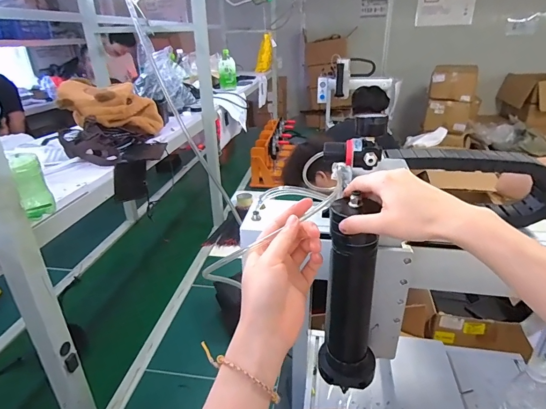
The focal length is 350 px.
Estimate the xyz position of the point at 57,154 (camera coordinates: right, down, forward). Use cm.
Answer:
(-60.2, -14.1, 98.4)

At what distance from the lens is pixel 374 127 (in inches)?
17.08

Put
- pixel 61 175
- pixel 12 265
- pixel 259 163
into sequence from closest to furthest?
pixel 12 265, pixel 61 175, pixel 259 163

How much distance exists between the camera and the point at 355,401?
69.9cm

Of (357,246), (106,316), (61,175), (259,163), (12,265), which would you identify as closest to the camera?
(357,246)

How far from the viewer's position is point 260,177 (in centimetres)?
220.6

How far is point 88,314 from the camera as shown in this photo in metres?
1.302

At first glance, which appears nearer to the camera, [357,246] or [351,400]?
[357,246]

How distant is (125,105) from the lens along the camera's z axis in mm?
1012

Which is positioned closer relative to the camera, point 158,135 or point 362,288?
point 362,288

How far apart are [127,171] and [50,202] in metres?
0.332

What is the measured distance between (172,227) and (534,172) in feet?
5.778

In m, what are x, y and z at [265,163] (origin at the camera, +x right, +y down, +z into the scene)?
(-0.045, -0.255, 2.163)

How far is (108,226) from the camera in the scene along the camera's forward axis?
5.681ft

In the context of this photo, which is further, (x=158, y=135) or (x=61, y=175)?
(x=158, y=135)

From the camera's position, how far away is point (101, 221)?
1.694 m

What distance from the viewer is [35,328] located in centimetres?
61.7

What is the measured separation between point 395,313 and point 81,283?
50.48 inches

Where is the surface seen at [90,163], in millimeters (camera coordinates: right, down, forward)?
(-467, -105, 898)

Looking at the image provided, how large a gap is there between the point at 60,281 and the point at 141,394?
0.643 metres

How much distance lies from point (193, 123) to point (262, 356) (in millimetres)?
1314

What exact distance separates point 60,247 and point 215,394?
1.407 m

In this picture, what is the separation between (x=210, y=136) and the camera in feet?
5.064
